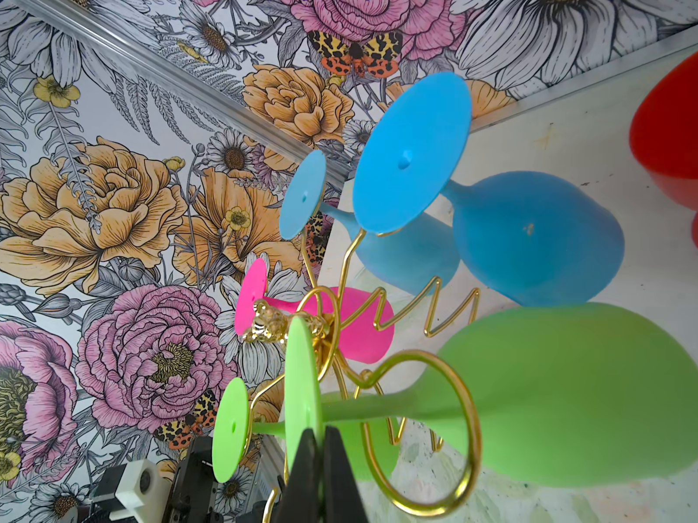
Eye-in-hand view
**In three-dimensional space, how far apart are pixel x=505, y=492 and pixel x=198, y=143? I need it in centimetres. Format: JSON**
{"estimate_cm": 82.8}

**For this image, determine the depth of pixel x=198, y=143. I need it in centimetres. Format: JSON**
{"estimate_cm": 69.3}

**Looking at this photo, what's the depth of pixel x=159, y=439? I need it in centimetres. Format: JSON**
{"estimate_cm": 65.3}

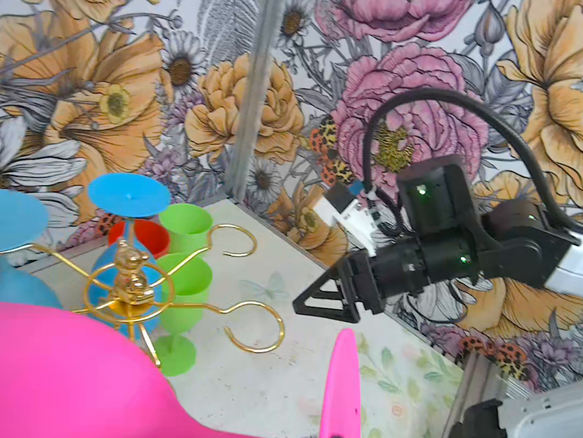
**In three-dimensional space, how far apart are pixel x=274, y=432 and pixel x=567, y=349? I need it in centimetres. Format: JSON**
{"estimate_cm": 60.0}

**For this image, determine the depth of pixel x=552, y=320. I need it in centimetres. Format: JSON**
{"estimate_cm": 69.0}

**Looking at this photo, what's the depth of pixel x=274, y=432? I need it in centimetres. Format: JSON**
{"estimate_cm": 54.6}

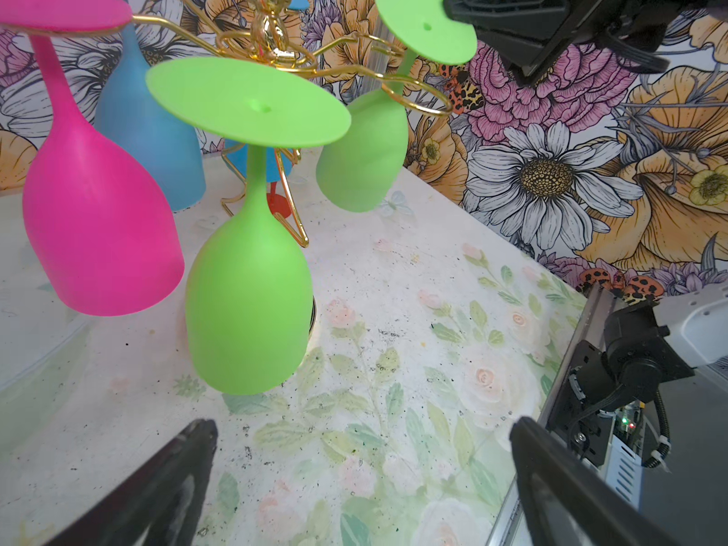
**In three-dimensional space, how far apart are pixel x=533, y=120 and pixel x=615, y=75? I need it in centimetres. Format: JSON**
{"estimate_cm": 14.3}

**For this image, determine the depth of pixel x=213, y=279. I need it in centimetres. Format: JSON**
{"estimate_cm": 15.9}

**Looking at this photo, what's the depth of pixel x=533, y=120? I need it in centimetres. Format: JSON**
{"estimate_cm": 64.8}

